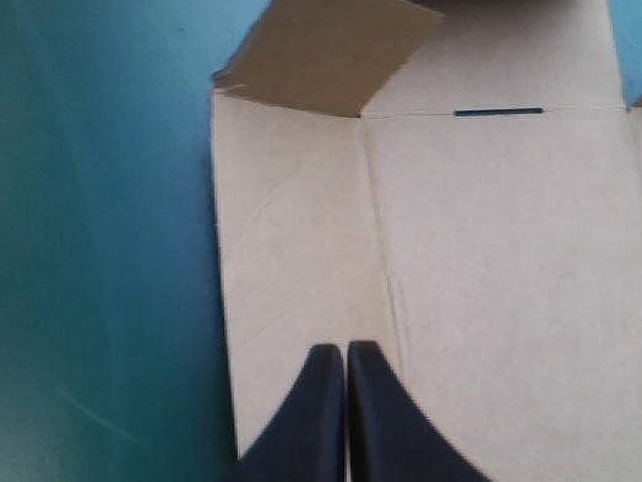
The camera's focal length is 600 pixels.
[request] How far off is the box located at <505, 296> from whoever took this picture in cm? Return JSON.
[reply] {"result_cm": 35.7}
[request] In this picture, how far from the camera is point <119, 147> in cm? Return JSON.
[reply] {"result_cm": 34.3}
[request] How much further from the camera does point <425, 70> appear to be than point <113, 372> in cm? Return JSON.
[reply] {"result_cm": 6.3}
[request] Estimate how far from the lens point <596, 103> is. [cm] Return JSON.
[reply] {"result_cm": 39.4}
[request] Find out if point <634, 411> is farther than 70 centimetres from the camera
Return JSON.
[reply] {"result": false}
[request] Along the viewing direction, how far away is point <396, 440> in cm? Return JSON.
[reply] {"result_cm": 8.1}
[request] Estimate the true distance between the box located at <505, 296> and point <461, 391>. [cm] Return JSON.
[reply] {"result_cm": 6.2}
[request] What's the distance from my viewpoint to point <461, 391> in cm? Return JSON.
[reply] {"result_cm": 34.1}
